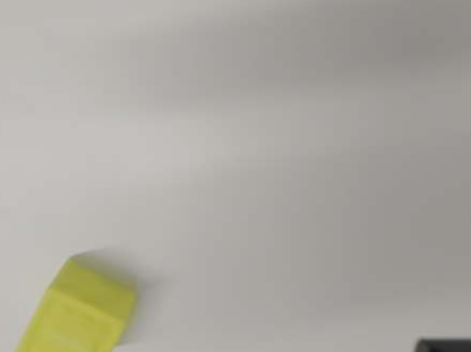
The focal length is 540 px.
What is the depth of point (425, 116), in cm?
35.8
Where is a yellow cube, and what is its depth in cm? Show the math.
Pixel: (80, 321)
Edges: (39, 304), (116, 342)
Apparent size = sqrt((116 - 39)^2 + (342 - 304)^2) = 86 px
True size ≈ 5.4 cm
Depth = focal length * true size / apparent size = 540 * 5.4 / 86 = 33.9 cm
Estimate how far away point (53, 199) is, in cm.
37.5
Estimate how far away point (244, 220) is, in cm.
37.7
